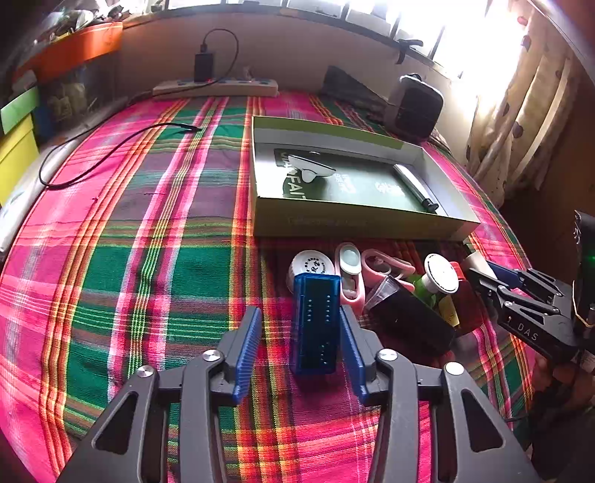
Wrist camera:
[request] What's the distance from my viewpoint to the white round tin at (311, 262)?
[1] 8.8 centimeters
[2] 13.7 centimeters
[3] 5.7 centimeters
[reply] 2
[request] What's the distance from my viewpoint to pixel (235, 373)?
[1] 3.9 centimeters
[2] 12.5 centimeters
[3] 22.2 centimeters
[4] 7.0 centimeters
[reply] 4
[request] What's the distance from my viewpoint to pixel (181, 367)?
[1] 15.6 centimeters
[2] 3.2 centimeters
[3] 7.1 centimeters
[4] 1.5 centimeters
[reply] 3
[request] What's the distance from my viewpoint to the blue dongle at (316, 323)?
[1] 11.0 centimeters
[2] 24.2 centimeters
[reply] 1
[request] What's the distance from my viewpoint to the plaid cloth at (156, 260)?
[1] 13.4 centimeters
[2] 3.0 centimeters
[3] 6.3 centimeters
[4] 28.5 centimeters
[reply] 1
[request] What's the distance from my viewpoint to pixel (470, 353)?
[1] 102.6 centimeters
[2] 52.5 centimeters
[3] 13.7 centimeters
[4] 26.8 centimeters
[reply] 3
